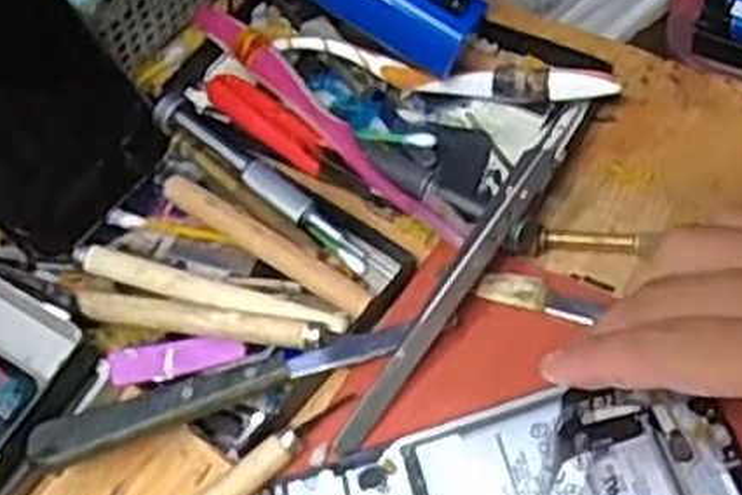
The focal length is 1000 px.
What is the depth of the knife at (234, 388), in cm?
34.2
